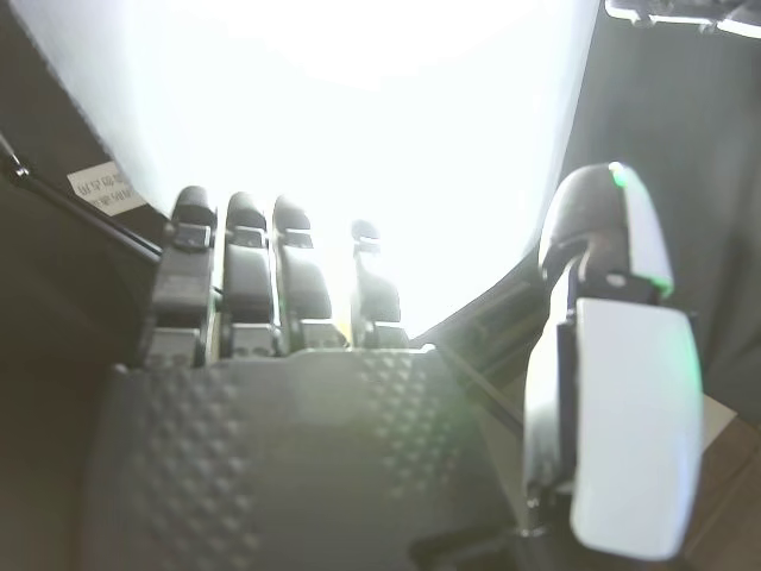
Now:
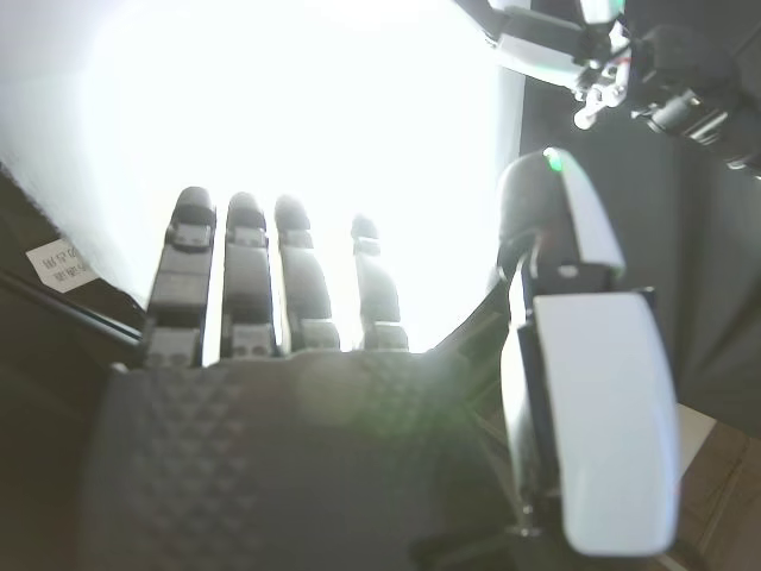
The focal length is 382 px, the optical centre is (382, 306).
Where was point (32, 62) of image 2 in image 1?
out of view
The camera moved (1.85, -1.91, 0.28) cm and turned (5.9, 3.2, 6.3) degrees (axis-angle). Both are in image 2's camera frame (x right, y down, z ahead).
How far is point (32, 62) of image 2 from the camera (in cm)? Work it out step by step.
Match in image 1: out of view, so can't triangulate
Depth by eye ≈ 25.1 cm
